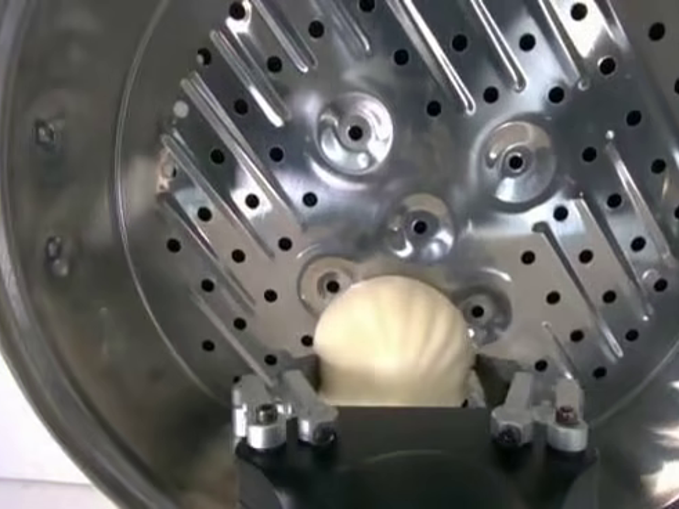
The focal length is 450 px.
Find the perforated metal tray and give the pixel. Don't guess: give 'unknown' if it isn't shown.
column 513, row 235

